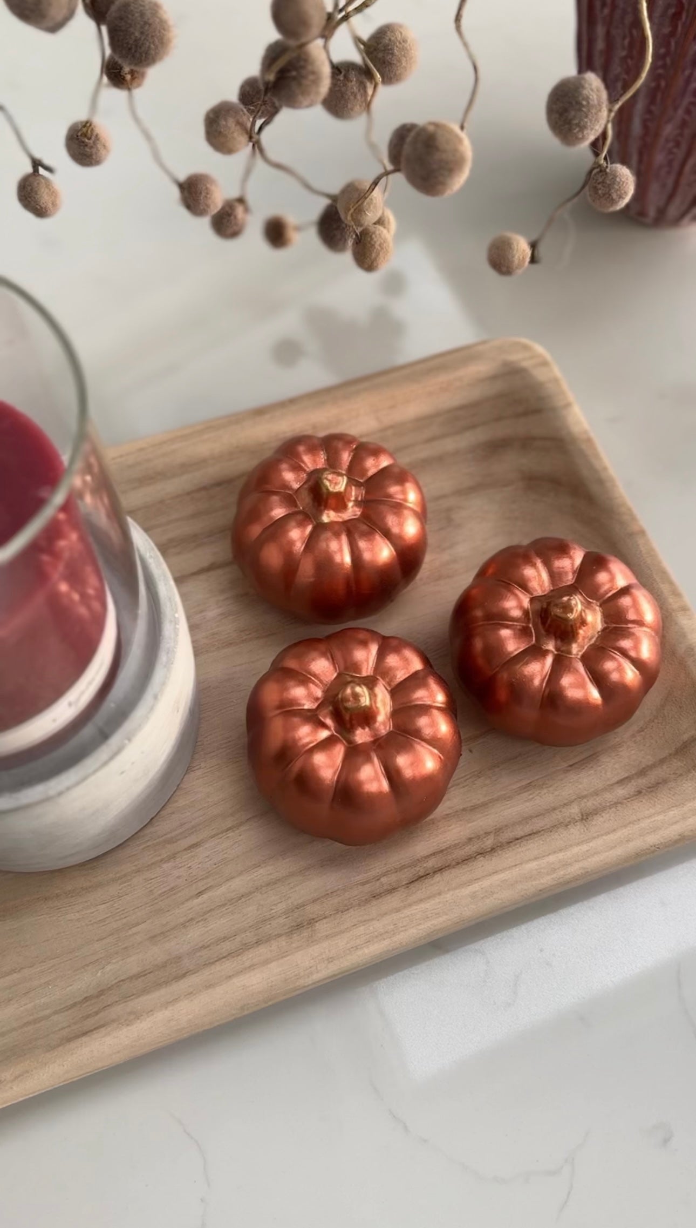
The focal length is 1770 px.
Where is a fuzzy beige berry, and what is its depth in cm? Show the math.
Position in the image: (436, 159)
Edges: (430, 195), (443, 120)
Apparent size = √((443 - 430)² + (195 - 120)²) = 76 px
True size ≈ 2.1 cm
Depth = focal length · true size / apparent size = 1770 · 2.1 / 76 = 48.9 cm
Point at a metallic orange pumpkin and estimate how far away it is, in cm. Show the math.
Position in the image: (353, 736)
Edges: (259, 679), (446, 790)
Apparent size = √((446 - 259)² + (790 - 679)²) = 217 px
True size ≈ 7.4 cm
Depth = focal length · true size / apparent size = 1770 · 7.4 / 217 = 60.4 cm
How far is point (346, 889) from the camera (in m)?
0.612
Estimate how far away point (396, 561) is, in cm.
64.8
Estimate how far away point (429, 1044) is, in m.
0.629
